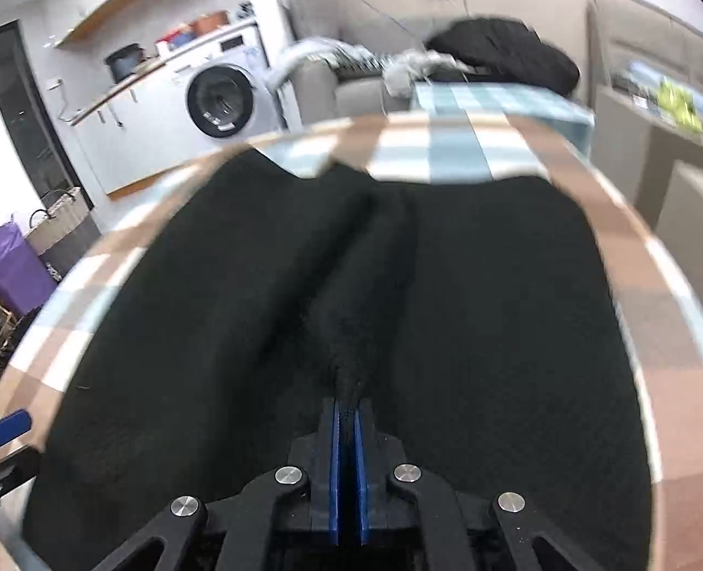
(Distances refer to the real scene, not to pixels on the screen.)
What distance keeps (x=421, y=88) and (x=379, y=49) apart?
907 millimetres

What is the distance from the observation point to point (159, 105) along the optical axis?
176.2 centimetres

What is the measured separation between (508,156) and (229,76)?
6.134 ft

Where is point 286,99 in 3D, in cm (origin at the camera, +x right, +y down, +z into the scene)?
(-36.4, -110.9, 171.7)

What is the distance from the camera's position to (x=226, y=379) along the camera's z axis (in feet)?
0.478

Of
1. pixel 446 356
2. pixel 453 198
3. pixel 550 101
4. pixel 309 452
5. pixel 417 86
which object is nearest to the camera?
pixel 309 452

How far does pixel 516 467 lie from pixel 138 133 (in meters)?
2.742

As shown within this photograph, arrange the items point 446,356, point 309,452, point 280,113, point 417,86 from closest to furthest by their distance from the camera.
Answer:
point 309,452, point 446,356, point 417,86, point 280,113

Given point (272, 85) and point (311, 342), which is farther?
point (272, 85)

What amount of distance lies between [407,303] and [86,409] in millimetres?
204

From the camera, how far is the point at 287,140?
0.496 m

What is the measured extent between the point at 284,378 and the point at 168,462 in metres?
0.070

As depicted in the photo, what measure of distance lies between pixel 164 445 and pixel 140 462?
18 mm

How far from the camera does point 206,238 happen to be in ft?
0.769

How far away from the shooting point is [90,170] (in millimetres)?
2110

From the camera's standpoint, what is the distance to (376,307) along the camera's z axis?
0.168m

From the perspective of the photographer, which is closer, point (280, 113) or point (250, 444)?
point (250, 444)

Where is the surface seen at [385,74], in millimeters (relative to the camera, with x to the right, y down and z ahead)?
(172, -1052, 1401)

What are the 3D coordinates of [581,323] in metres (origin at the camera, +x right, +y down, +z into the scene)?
(0.118, 0.016, 0.141)

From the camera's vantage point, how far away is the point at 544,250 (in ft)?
0.593

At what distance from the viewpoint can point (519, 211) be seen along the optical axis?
0.689 ft

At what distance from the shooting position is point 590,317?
0.142 meters
